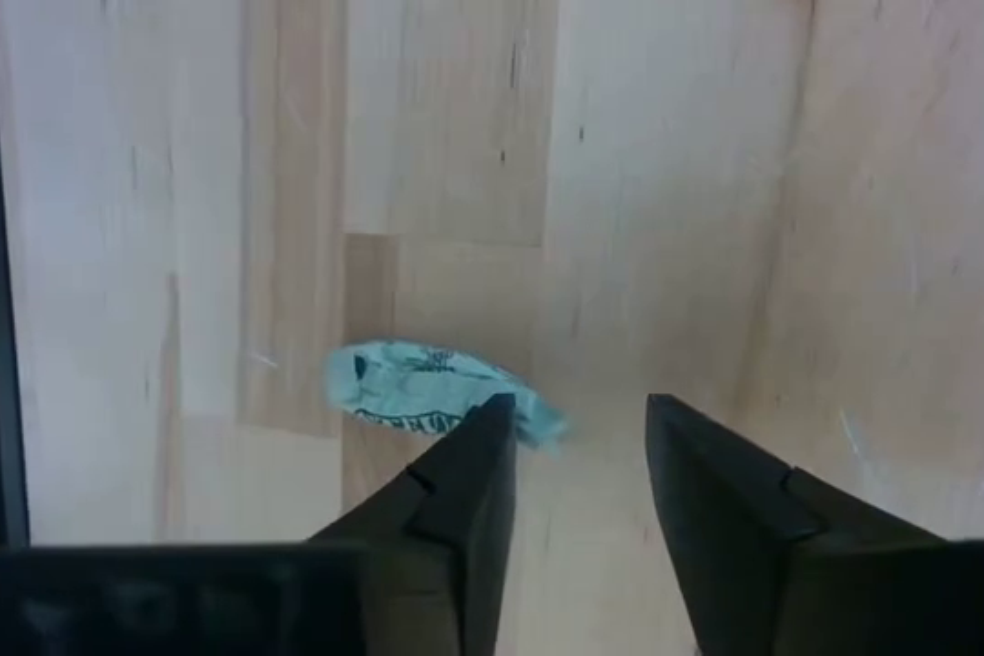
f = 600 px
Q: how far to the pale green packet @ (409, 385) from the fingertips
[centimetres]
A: around 3.7 centimetres
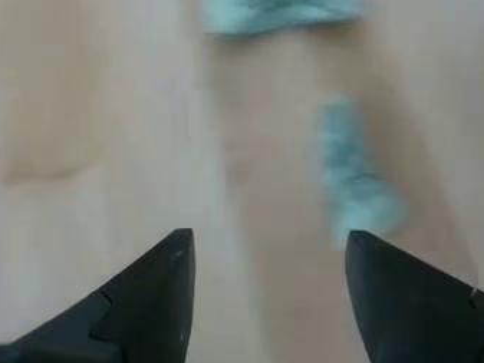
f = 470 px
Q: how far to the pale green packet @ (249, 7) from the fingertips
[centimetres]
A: around 11.1 centimetres
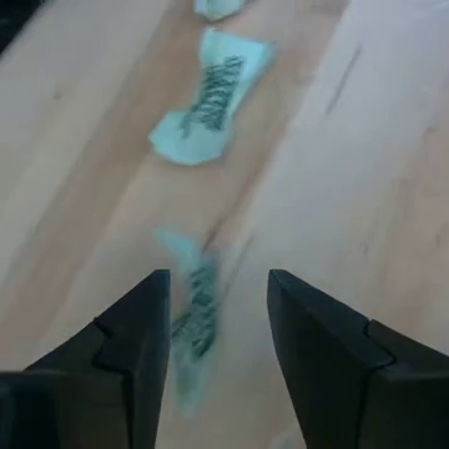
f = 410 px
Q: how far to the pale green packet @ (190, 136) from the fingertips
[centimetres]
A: around 6.2 centimetres
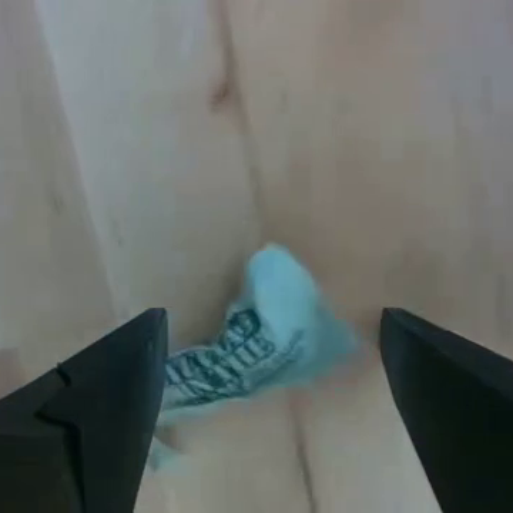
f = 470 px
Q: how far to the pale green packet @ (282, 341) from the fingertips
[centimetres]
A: around 0.3 centimetres
